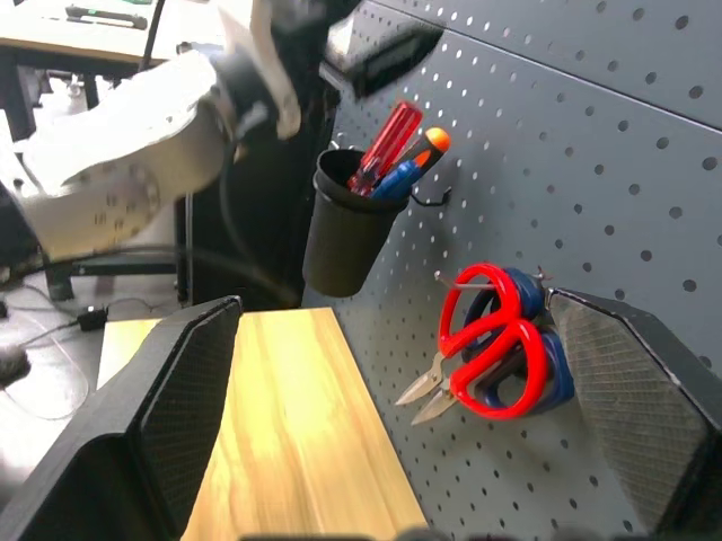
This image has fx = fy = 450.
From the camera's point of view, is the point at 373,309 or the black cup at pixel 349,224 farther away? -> the point at 373,309
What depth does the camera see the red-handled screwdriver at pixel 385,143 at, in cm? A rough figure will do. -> 34 cm
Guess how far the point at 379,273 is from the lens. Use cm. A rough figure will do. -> 50 cm
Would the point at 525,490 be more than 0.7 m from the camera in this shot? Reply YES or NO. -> NO
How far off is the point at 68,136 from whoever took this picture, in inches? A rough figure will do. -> 9 in
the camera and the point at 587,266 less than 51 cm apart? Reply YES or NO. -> YES
